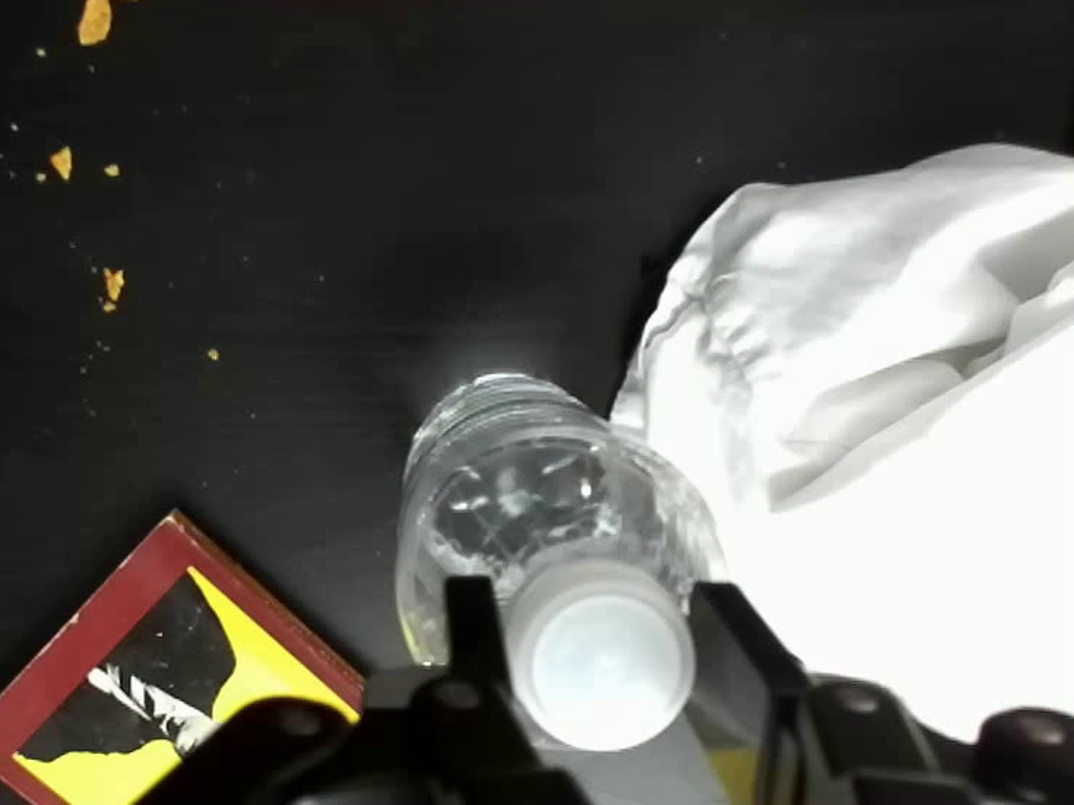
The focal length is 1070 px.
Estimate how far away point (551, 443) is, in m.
0.208
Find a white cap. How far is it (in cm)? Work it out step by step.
Pixel: (601, 650)
Edges: (582, 560), (619, 748)
Size in the image = √((619 - 582)² + (748 - 560)²) = 192 px
Physical size ≈ 3.0 cm
Distance = focal length × physical size / size in the image = 1070 × 3.0 / 192 = 16.7 cm
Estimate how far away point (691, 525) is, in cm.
20.1
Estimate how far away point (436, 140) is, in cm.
32.8
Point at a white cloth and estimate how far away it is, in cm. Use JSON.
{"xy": [972, 383], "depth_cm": 29.3}
